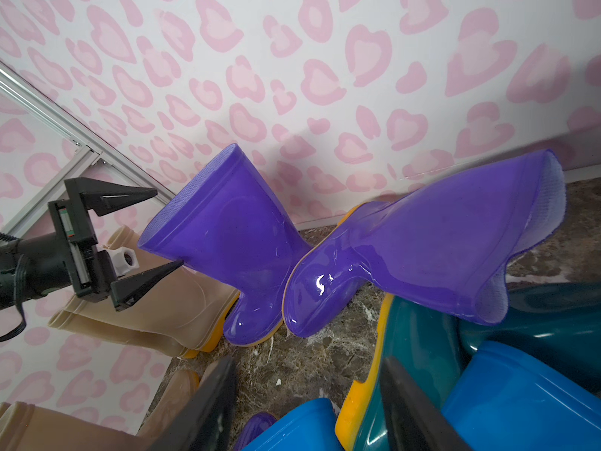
The 3D distance between point (204, 396) and point (182, 291) comes to 486 millimeters.
The 3D distance between point (535, 172) and point (206, 135) comes to 502 millimeters.
The 3D distance between point (263, 112) and point (12, 23) comes to 452 millimeters.
The camera is separated from point (206, 135) by 506 millimeters.
In camera coordinates, point (182, 291) has a depth of 507 millimeters.
